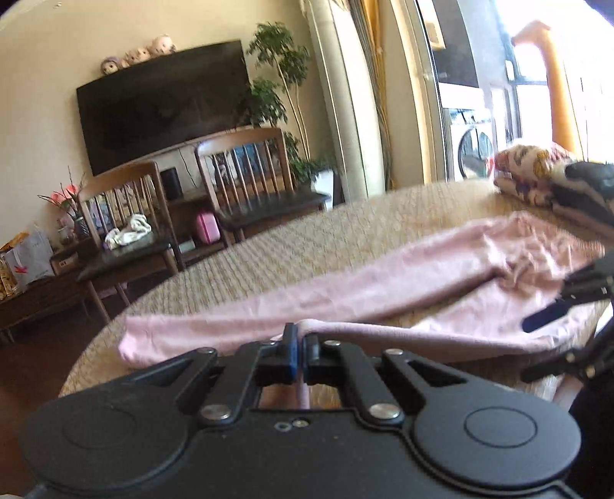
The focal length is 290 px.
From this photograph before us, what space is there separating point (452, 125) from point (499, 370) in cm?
194.7

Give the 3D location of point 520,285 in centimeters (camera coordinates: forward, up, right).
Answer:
(29.7, -2.9, 28.8)

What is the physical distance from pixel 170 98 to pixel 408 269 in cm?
181.1

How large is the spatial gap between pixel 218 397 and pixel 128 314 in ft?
1.633

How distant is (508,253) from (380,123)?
174.1cm

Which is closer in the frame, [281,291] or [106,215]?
[281,291]

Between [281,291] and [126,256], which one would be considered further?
[126,256]

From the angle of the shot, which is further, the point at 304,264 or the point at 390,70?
the point at 390,70

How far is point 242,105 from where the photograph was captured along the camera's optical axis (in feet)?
5.434

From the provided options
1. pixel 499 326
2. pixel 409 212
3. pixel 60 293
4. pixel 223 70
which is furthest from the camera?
pixel 223 70

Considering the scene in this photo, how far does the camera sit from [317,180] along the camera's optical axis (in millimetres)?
1762

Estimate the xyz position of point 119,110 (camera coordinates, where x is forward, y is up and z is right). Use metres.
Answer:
(1.369, 0.980, -1.169)

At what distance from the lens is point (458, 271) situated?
1.226ft

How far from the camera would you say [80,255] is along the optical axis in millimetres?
1395

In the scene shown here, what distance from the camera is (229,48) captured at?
147.9cm

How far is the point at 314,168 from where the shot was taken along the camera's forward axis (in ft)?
5.801

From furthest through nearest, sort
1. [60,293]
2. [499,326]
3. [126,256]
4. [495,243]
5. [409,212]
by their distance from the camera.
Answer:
[60,293] → [126,256] → [409,212] → [495,243] → [499,326]

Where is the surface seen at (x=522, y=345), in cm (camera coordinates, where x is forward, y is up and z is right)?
(17.8, -6.8, 18.2)

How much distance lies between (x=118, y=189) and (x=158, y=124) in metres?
0.509

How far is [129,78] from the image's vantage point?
1308mm

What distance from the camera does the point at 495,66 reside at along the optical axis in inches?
67.24

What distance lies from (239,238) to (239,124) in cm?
110.1

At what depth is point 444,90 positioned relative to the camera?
4.925ft
